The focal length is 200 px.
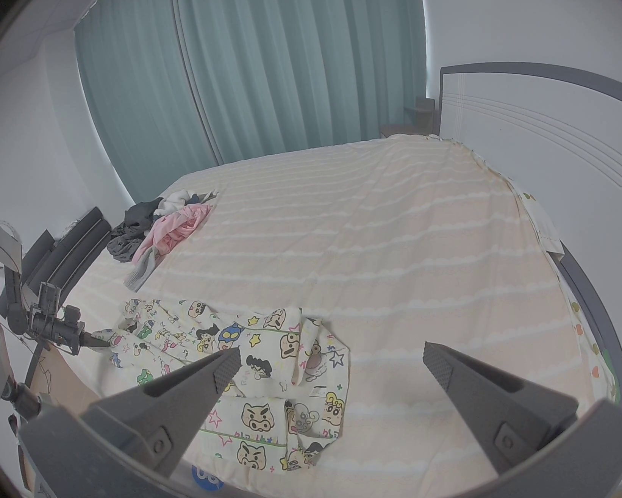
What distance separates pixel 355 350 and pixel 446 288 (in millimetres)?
182

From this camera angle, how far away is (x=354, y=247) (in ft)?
1.43

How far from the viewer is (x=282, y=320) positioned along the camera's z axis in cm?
29.1

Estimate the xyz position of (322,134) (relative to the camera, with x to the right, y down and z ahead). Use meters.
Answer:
(0.080, -0.896, 1.404)

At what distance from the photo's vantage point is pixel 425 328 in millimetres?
258

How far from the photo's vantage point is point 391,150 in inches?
27.34

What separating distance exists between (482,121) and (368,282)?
853mm

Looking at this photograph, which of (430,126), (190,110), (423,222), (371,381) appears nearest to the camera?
(371,381)

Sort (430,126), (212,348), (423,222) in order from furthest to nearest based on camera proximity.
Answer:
(430,126) > (423,222) > (212,348)

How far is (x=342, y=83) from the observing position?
1.12 meters

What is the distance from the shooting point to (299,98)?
1227mm

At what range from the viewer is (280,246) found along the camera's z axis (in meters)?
0.51

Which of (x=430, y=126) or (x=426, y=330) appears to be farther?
(x=430, y=126)

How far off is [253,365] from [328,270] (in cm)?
23.0

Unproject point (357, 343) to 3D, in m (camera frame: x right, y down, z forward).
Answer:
(0.071, 0.150, 0.285)

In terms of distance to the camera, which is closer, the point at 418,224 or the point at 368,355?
the point at 368,355

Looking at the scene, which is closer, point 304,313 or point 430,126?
point 304,313

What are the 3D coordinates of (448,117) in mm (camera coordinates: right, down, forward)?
(744, -734, 799)

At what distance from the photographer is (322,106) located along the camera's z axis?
1249mm

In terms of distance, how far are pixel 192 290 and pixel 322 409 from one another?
407 mm

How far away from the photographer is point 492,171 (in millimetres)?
399

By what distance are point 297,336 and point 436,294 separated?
0.771 ft

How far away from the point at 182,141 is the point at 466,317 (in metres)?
2.21
